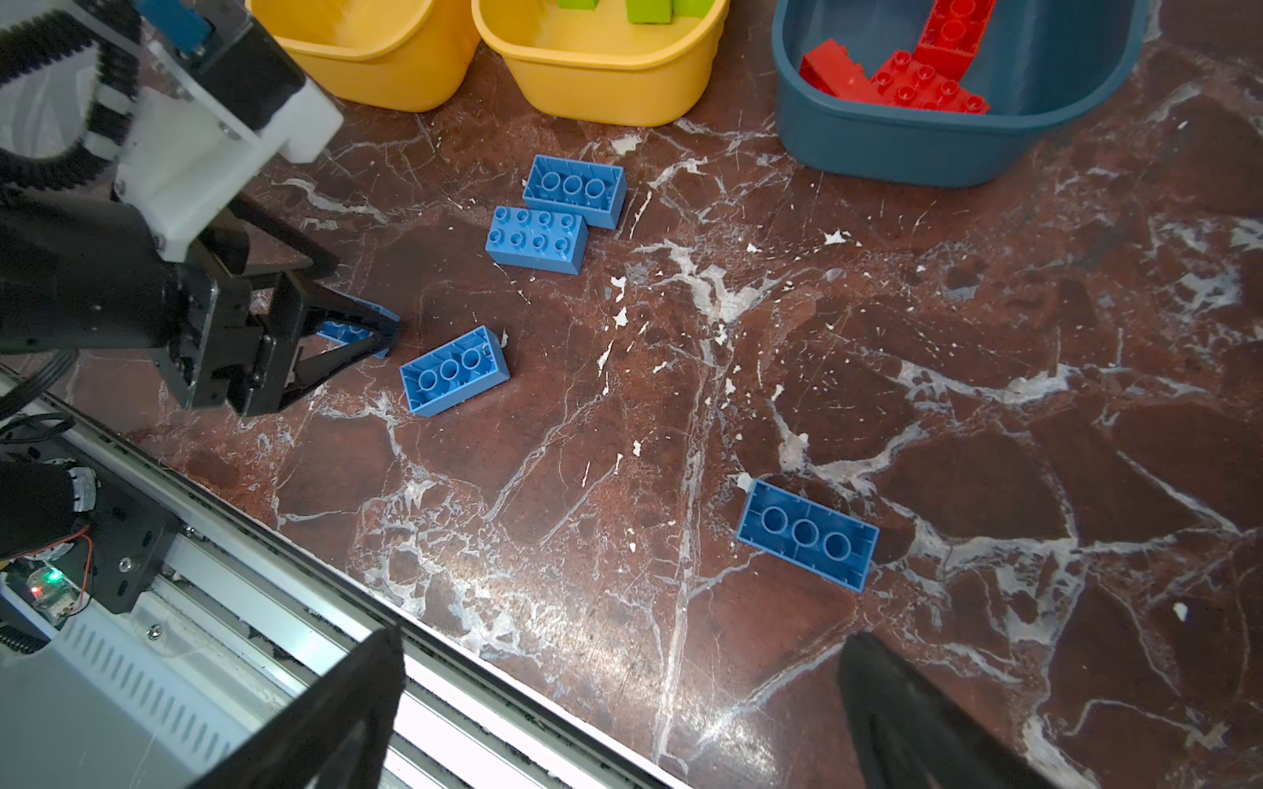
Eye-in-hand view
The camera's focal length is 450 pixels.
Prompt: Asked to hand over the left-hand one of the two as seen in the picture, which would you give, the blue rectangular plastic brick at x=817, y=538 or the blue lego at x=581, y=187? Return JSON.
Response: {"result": "the blue lego"}

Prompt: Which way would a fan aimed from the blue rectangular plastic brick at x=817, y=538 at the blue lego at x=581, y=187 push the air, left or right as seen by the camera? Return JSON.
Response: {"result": "left"}

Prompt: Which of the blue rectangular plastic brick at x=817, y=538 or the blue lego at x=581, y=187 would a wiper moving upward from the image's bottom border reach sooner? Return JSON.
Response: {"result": "the blue rectangular plastic brick"}

